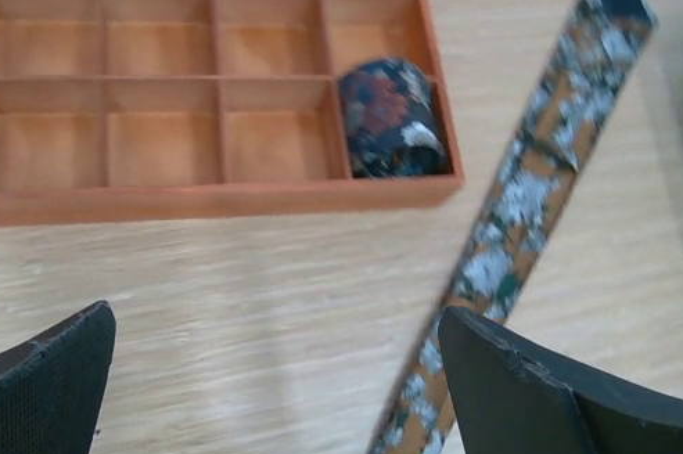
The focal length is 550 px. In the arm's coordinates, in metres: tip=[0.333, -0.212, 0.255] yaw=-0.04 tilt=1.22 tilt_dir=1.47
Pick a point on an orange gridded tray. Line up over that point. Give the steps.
Orange gridded tray: pixel (151, 64)
Where the gripper would land: (226, 396)
Gap right in the picture ~ -0.069 m
Gap up in the picture ~ 0.253 m
Picture right, in the arm's axes = (cos(yaw), sin(yaw)) = (cos(-0.04), sin(-0.04)) = (0.999, -0.040)
Picture up, in the arm's axes = (-sin(yaw), cos(yaw)) = (0.040, 0.999)
Move = gap right * picture right + gap up * picture up = -0.069 * (0.999, -0.040) + 0.253 * (0.040, 0.999) = (-0.059, 0.256) m
New position = tip + move = (0.333, -0.212) + (-0.059, 0.256) = (0.274, 0.044) m
Length of the move = sqrt((-0.059)**2 + 0.256**2) = 0.263 m
Already lined up (within 0.02 m)? 0.263 >= 0.02, so no
